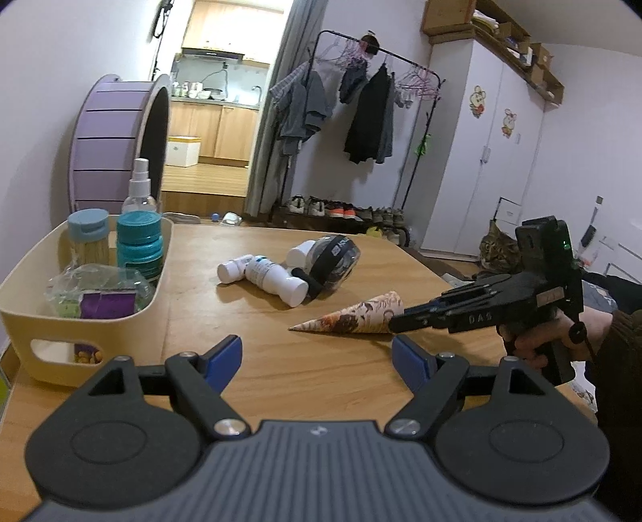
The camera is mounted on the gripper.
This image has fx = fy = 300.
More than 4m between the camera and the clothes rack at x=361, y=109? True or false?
False
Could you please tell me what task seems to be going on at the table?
Handling tabletop items with hand-held grippers
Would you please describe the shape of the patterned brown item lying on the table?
It is a long cone that tapers to a point.
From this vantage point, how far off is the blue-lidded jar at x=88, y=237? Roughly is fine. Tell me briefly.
It's roughly 0.2m from the lens.
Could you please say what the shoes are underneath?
The hanging clothes
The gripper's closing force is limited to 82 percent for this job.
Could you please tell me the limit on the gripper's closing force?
82 percent
